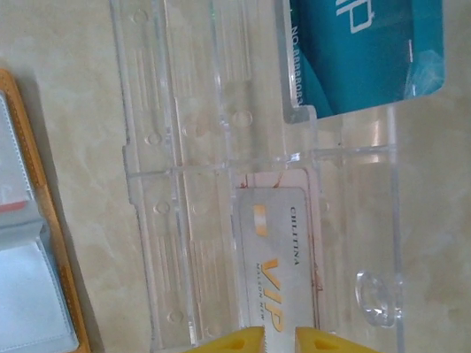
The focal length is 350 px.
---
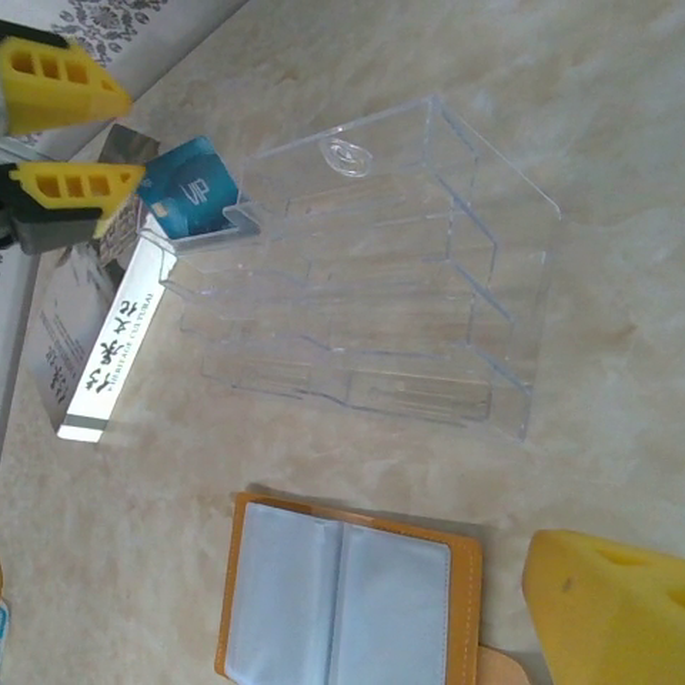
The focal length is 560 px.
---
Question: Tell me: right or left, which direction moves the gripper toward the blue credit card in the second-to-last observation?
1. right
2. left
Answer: 1.

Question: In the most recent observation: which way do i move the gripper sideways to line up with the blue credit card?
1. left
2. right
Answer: 1.

